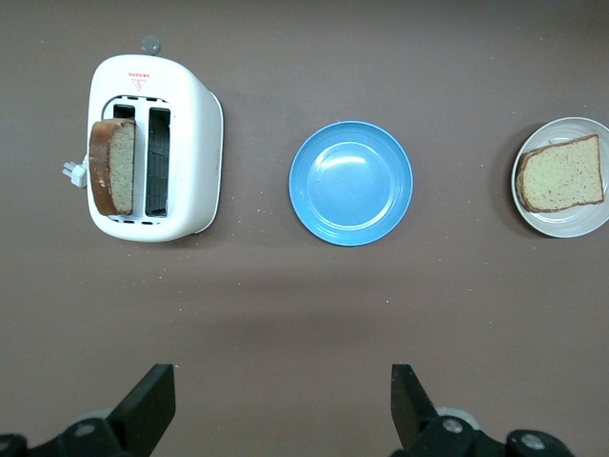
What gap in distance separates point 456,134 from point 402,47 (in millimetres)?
168

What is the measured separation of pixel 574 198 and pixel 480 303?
9.18 inches

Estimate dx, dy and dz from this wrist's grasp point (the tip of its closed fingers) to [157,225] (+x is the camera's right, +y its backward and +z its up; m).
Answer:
(-0.172, -0.282, 0.072)

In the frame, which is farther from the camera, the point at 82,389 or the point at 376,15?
the point at 82,389

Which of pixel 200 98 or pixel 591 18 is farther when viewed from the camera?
pixel 591 18

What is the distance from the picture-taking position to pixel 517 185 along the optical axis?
60.8 cm

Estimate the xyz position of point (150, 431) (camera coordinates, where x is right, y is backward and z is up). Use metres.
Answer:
(-0.055, -0.127, -0.069)

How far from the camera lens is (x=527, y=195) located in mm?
601

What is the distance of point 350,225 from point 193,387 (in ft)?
1.288

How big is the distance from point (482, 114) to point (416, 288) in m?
0.312

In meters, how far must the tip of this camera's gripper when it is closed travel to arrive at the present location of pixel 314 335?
0.492

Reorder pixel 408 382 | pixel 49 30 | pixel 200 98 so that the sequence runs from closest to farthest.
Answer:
pixel 408 382
pixel 200 98
pixel 49 30

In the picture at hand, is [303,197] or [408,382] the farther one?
[303,197]

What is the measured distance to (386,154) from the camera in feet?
1.964

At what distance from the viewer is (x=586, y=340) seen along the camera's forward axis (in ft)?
2.189

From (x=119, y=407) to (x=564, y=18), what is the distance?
0.793 metres

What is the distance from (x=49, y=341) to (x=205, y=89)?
49.9 centimetres

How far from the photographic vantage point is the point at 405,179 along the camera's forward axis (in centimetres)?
59.7

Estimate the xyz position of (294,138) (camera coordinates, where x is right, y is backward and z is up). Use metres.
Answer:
(-0.022, -0.601, 0.154)

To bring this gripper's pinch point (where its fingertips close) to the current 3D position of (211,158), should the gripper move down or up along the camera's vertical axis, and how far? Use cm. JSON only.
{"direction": "up", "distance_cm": 16.9}

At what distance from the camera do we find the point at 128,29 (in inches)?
22.40

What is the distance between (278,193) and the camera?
611mm

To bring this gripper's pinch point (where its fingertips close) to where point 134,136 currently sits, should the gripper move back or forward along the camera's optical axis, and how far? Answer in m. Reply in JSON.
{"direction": "forward", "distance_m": 0.275}

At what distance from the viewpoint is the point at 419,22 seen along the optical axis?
589mm

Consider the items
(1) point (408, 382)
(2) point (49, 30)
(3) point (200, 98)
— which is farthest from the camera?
(2) point (49, 30)

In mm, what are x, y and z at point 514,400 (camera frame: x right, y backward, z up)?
(381, -674, -309)

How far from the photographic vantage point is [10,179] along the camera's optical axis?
1.927 feet
